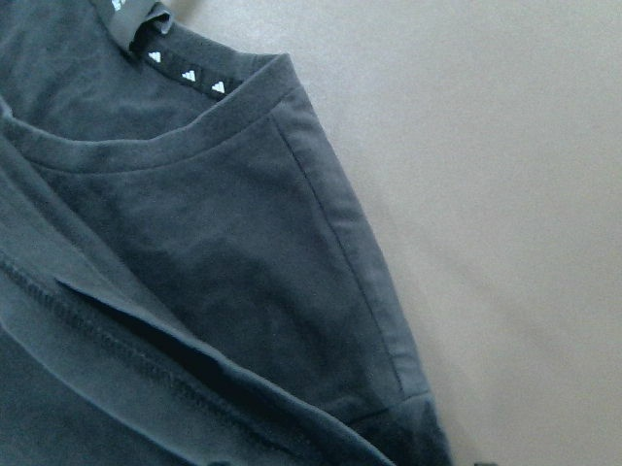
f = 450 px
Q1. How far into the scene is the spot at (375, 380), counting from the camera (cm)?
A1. 16.1 centimetres.

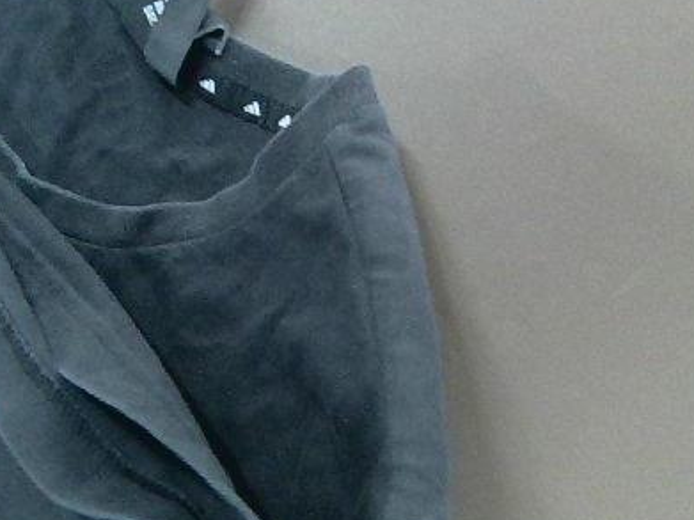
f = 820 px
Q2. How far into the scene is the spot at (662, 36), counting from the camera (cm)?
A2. 27.3 centimetres.

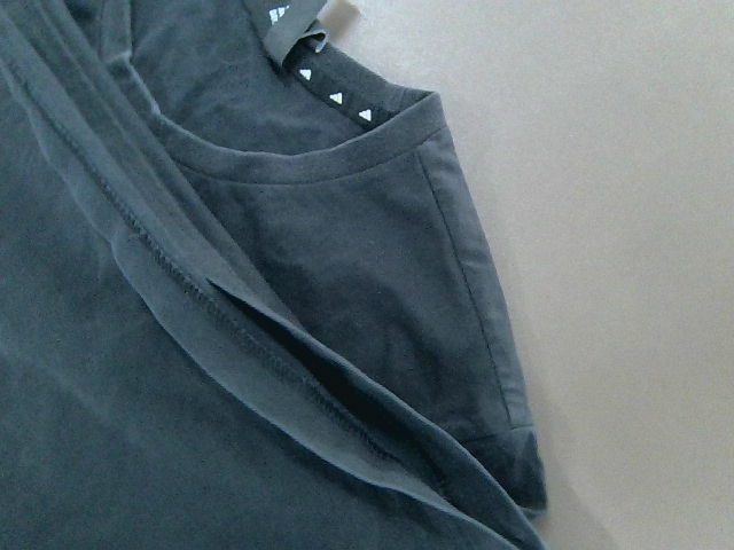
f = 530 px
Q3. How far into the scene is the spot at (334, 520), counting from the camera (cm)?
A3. 19.7 centimetres.

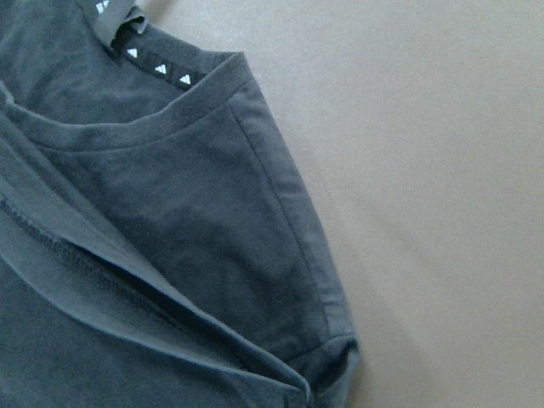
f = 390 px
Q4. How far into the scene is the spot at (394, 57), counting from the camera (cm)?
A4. 20.4 centimetres.

